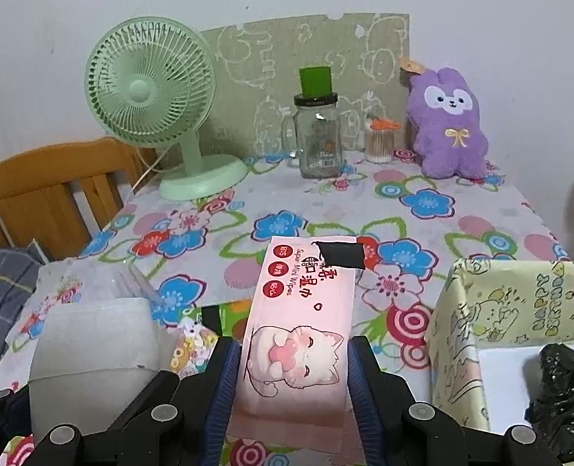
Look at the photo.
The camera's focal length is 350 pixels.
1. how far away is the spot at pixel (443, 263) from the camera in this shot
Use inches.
14.1 in
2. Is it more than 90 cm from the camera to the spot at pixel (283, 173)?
No
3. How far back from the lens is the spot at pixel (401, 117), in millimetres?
641 mm
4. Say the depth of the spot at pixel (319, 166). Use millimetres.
563 mm
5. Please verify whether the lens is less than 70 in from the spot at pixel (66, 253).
Yes
